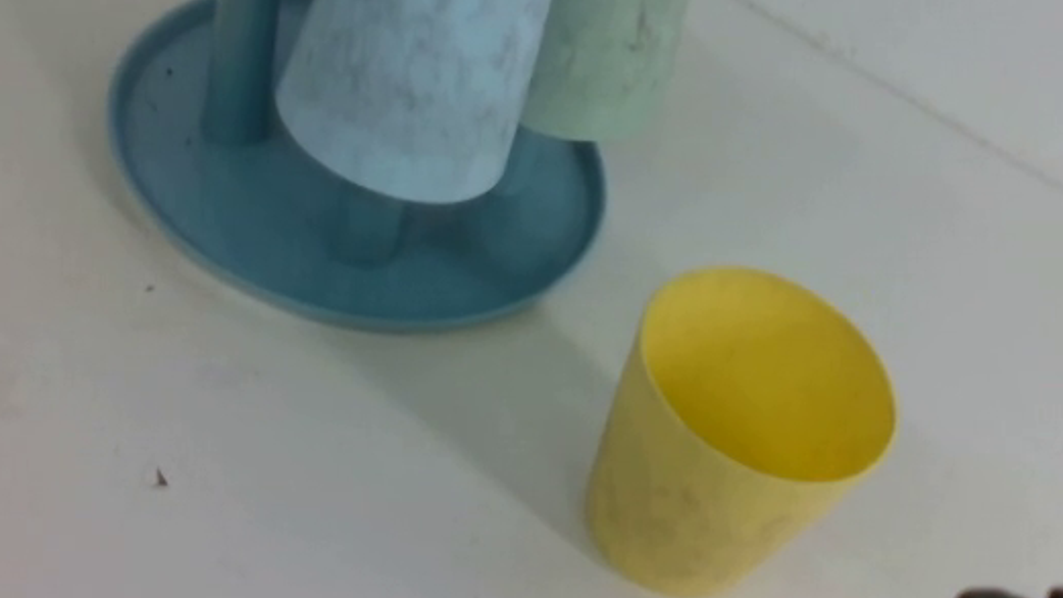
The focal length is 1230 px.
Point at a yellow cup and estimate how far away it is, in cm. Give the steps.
Position in the image: (755, 409)
Edge pixels: (689, 596), (800, 288)
Apparent size = √((800 − 689)² + (596 − 288)²) = 327 px
Physical size ≈ 10.1 cm
Depth = focal length × physical size ÷ apparent size = 1230 × 10.1 ÷ 327 = 38.0 cm
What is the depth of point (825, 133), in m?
0.591
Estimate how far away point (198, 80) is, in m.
0.478
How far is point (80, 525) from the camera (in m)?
0.350
